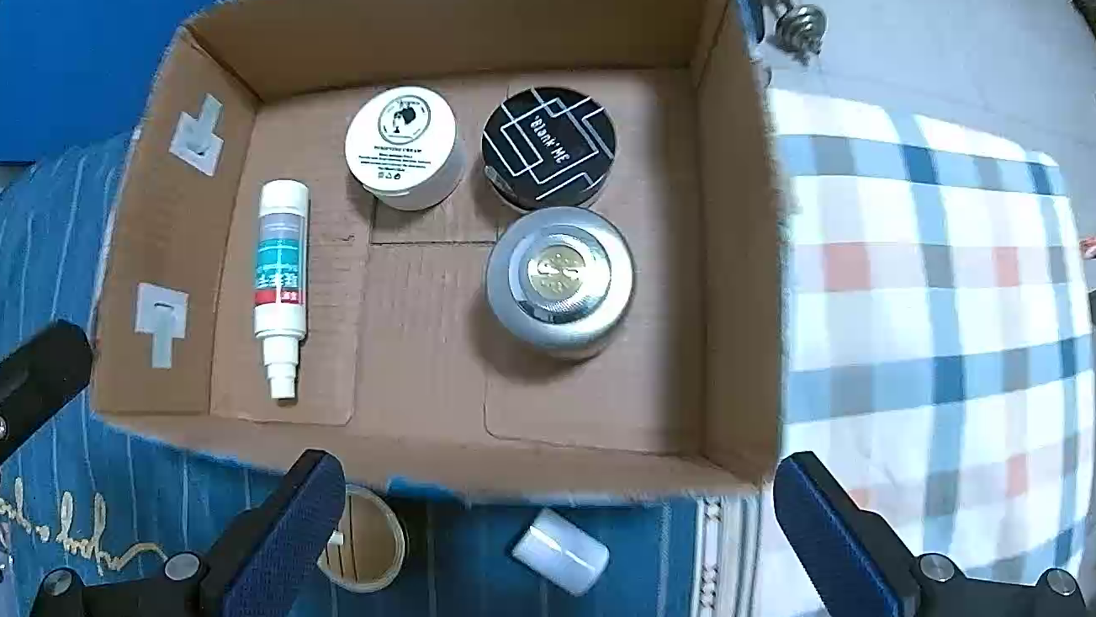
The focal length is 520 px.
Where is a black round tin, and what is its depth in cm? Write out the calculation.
Position in the image: (549, 146)
Opposite edges: (481, 153), (616, 141)
Span in the image = sqrt((616 - 481)^2 + (153 - 141)^2) = 136 px
Actual span ≈ 7.4 cm
Distance = focal length * actual span / span in the image = 520 * 7.4 / 136 = 28.3 cm
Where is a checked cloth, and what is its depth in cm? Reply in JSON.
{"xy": [932, 325], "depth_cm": 26.7}
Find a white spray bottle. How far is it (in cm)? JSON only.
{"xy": [282, 279], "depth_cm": 27.7}
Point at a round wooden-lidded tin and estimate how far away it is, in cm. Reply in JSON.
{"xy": [364, 539], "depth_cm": 25.4}
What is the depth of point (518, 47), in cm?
29.4
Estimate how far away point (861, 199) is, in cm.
28.6
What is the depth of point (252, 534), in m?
0.071
